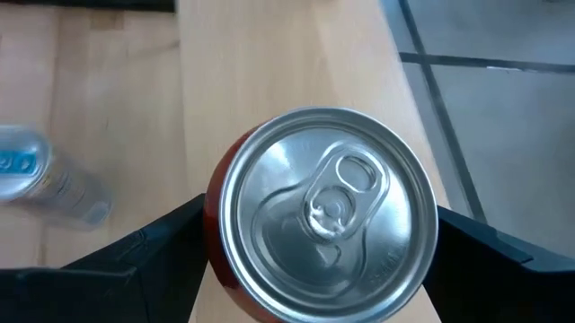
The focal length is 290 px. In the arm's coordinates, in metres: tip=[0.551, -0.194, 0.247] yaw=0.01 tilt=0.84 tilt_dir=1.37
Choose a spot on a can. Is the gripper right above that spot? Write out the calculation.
Can: at (320, 210)
Where the gripper would land: (314, 207)
Offset right in the picture: about -0.007 m (as if seen from straight overhead; perspective puts the point's pixel right of the landing spot)
Offset up in the picture: about -0.009 m
Picture right, in the arm's axes = (cos(yaw), sin(yaw)) = (cos(0.01), sin(0.01)) = (1.000, 0.010)
Picture up, in the arm's axes = (-sin(yaw), cos(yaw)) = (-0.010, 1.000)
Move = offset right * picture right + offset up * picture up = -0.007 * (1.000, 0.010) + (-0.009) * (-0.010, 1.000) = (-0.007, -0.009) m
Target = tip + move = (0.551, -0.194) + (-0.007, -0.009) = (0.544, -0.203) m
Distance to move = sqrt((-0.007)^2 + (-0.009)^2) = 0.011 m
Lined up (within 0.02 m)? 0.011 < 0.02, so yes
